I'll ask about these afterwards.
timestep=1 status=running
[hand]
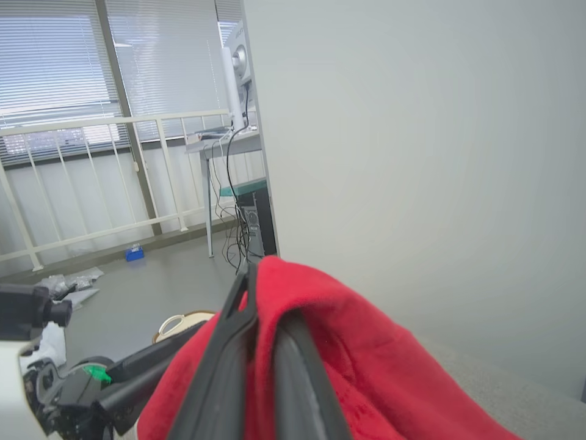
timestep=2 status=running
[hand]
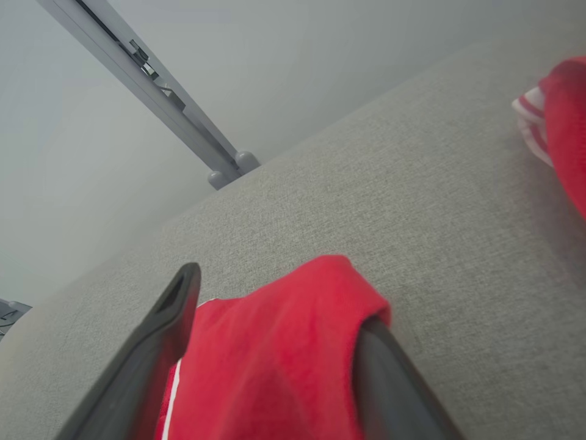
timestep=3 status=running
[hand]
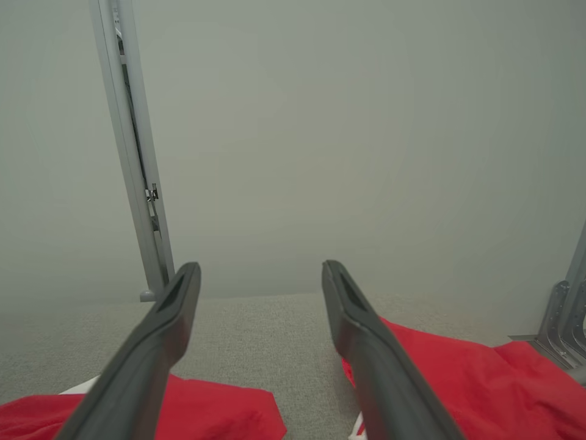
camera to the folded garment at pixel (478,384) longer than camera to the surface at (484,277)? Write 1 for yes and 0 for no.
0
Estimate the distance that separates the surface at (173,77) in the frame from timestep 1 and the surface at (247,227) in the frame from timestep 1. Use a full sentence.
In the real scene, the surface at (173,77) in the frame from timestep 1 and the surface at (247,227) in the frame from timestep 1 are separated by 1.33 metres, point to point.
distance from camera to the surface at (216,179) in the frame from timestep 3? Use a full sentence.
The camera sees the surface at (216,179) in the frame from timestep 3 at a depth of 0.65 metres.
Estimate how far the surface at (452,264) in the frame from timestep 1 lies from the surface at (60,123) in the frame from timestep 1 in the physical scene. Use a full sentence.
The estimated distance from the surface at (452,264) in the frame from timestep 1 to the surface at (60,123) in the frame from timestep 1 is 2.33 metres.
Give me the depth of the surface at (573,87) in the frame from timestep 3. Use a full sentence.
The camera is separated from the surface at (573,87) in the frame from timestep 3 by 0.66 metres.
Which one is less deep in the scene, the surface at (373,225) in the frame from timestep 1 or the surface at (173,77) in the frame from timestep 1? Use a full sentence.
Of the surface at (373,225) in the frame from timestep 1 and the surface at (173,77) in the frame from timestep 1, the shallower in depth is the surface at (373,225) in the frame from timestep 1.
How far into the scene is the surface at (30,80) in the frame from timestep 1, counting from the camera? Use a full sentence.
Along the camera's viewing axis, the surface at (30,80) in the frame from timestep 1 is 1.75 metres out.
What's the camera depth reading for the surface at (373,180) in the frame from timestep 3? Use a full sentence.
Along the camera's viewing axis, the surface at (373,180) in the frame from timestep 3 is 0.68 metres out.
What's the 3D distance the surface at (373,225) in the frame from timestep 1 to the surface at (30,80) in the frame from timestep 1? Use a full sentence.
The 3D distance between the surface at (373,225) in the frame from timestep 1 and the surface at (30,80) in the frame from timestep 1 comes to 2.27 metres.
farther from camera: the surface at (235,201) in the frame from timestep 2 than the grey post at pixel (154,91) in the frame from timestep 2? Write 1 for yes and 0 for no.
0
